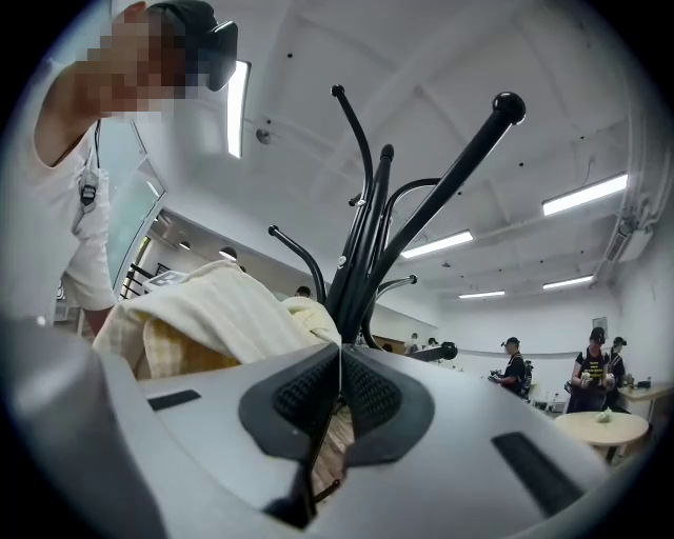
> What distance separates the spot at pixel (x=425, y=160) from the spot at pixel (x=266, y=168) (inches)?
115.1 inches
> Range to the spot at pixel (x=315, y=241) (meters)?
3.289 meters
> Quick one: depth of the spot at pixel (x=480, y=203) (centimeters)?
205.8 centimeters
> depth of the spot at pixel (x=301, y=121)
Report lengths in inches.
74.8 inches
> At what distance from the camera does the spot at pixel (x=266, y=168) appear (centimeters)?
279.0 centimeters
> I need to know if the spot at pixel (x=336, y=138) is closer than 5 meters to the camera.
yes
